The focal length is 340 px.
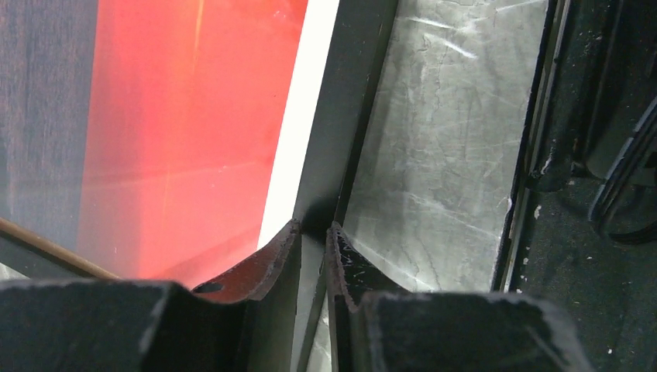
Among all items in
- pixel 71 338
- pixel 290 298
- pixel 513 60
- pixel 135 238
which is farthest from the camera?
pixel 135 238

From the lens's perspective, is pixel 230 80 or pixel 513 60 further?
pixel 230 80

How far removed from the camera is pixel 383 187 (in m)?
0.16

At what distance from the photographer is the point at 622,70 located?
121mm

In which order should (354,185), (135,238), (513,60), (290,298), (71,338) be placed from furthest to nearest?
(135,238), (354,185), (513,60), (290,298), (71,338)

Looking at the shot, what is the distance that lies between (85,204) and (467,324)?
24.7 centimetres

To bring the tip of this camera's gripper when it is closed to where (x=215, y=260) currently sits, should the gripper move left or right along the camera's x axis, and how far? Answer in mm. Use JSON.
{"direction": "left", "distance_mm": 55}

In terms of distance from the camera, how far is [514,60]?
135 millimetres

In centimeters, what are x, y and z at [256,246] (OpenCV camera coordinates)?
(-3.7, 3.0, 17.2)

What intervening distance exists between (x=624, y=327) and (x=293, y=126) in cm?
16.2

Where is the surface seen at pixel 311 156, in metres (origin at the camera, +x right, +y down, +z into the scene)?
(-0.007, -0.015, 0.152)

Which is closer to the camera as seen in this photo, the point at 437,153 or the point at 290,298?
the point at 290,298

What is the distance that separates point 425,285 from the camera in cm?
16.0

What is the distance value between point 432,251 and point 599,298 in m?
0.07

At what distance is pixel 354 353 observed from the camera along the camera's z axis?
48 mm

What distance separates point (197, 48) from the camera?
0.17 m

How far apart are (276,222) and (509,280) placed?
0.11 meters

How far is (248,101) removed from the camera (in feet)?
0.53

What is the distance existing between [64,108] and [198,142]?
0.367ft

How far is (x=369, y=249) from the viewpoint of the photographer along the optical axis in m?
0.17

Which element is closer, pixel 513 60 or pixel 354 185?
pixel 513 60

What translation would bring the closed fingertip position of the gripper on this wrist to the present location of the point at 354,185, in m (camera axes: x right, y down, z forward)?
(0.019, -0.019, 0.015)

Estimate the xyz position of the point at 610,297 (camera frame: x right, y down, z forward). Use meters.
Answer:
(0.115, 0.045, 0.134)

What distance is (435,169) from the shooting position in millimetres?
151

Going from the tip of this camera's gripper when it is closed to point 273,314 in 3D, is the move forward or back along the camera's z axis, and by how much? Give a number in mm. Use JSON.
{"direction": "back", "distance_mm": 74}

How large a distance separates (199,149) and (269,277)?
11.4 cm

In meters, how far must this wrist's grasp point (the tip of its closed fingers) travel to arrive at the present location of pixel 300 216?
0.01
